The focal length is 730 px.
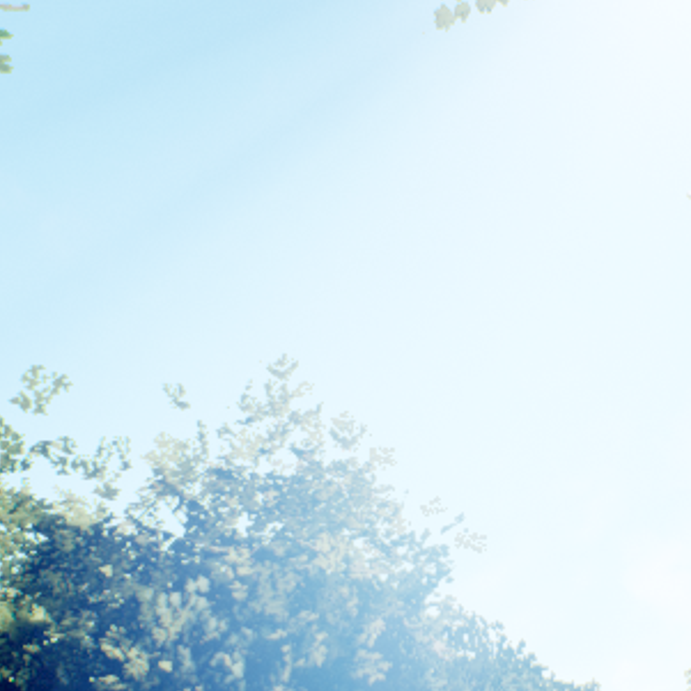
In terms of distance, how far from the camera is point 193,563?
1747 centimetres

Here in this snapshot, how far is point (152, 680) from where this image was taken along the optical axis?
1367cm

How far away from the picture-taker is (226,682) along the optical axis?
14.8 metres

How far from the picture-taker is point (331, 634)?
19.8m
